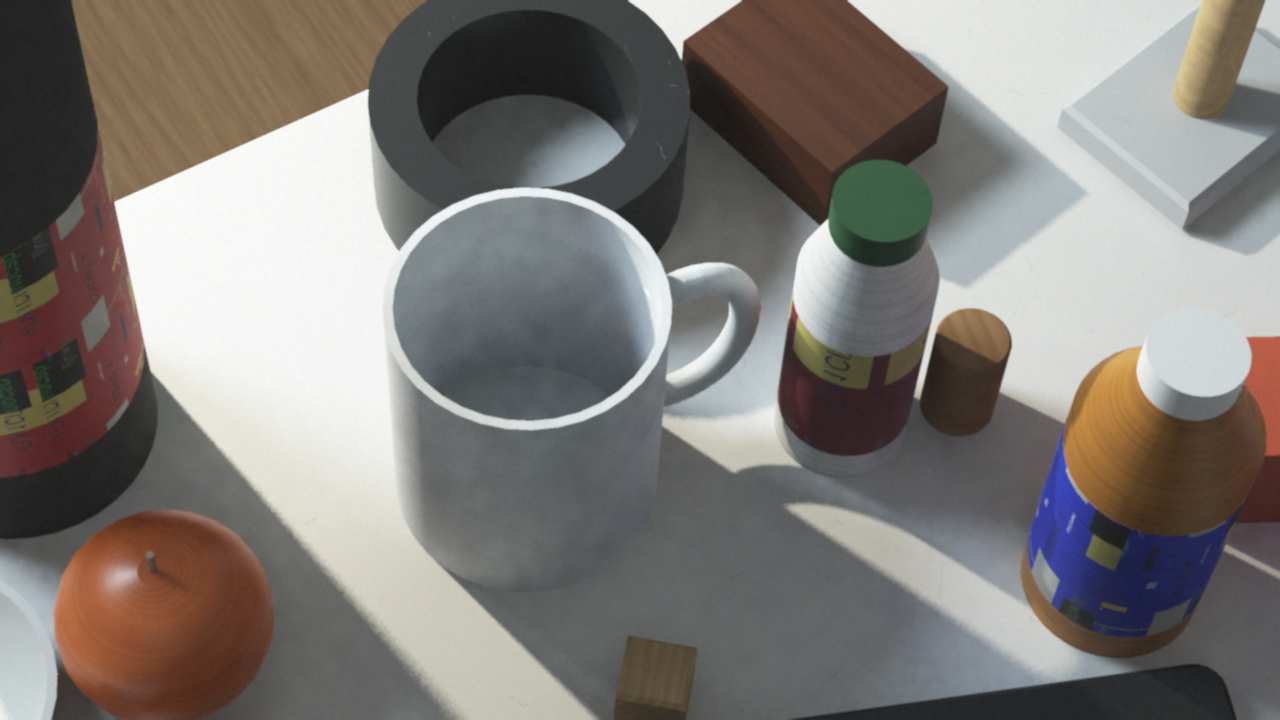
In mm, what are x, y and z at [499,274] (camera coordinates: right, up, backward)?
(-45, 27, -875)

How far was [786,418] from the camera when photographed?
90.0 cm

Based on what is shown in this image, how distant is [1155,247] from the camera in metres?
0.964

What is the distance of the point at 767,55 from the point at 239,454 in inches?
9.10

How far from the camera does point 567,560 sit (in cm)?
86.9

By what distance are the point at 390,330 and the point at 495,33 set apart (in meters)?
0.180

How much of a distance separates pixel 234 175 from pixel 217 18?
1269 millimetres

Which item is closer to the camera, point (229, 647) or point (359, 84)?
point (229, 647)

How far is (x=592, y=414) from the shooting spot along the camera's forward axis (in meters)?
0.799

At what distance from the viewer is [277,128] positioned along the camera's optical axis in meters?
2.146

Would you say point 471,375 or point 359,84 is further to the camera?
point 359,84

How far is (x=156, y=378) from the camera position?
920mm

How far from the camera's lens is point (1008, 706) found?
85.4 centimetres

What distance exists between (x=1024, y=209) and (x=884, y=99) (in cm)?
6.6

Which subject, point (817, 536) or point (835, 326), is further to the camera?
point (817, 536)

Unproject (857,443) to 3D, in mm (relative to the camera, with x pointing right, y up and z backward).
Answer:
(71, -27, -890)

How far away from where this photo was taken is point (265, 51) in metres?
2.186
